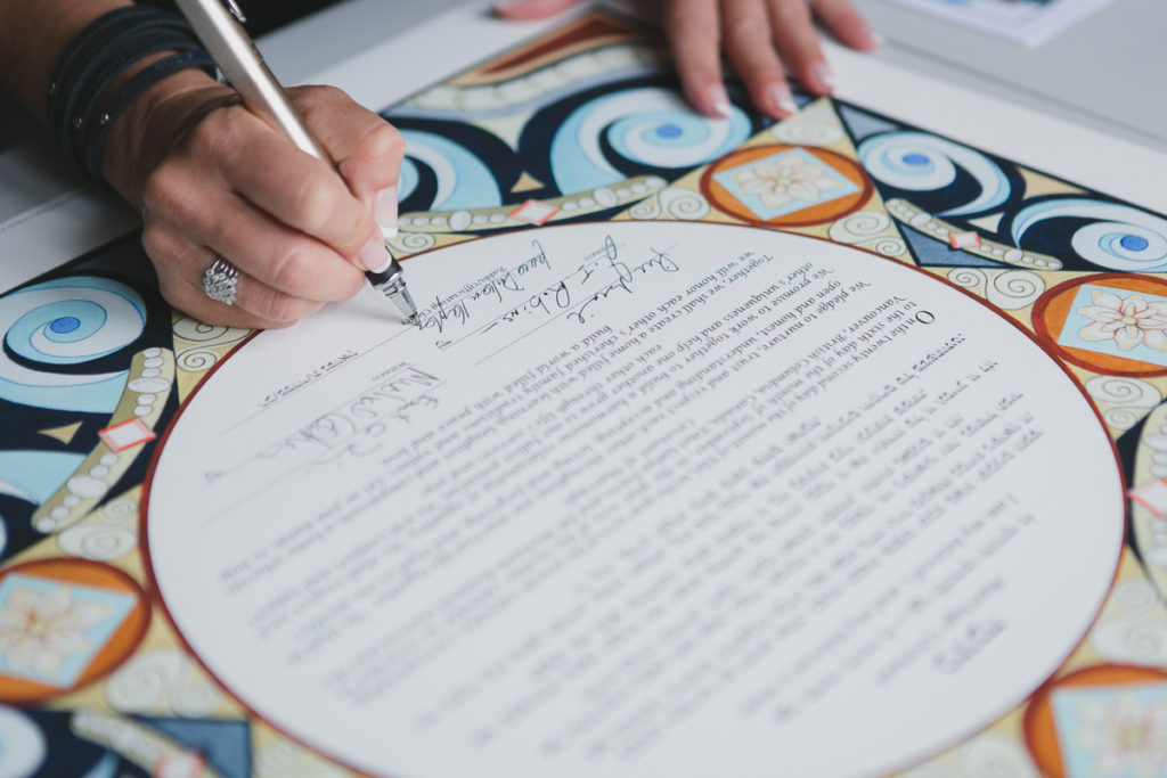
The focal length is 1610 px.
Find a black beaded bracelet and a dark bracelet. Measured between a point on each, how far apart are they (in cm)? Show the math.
Black beaded bracelet: at (133, 95), depth ≈ 60.9 cm
Dark bracelet: at (105, 80), depth ≈ 61.5 cm
Offset in the image plane ≈ 1.4 cm
Depth offset = 61.5 − 60.9 = 0.6 cm
Straight-line distance = √(offset in the image plane² + depth offset²) = √(1.4² + 0.6²) = 1.5 cm
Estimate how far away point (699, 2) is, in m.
0.689
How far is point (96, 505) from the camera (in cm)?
51.1
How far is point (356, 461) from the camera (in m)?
0.516
